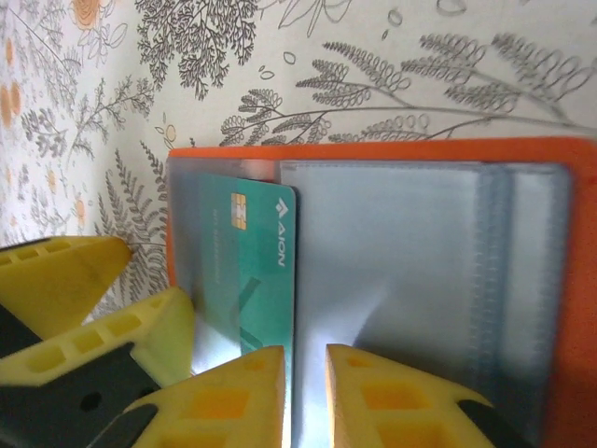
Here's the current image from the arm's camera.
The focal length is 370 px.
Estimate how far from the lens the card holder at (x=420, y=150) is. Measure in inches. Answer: 3 in
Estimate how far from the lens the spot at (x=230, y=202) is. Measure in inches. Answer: 5 in
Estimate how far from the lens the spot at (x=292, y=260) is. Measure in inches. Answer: 4 in
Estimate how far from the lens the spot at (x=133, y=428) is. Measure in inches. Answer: 2 in
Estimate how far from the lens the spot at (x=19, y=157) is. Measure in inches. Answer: 13 in
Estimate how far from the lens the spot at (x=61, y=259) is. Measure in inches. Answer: 7 in
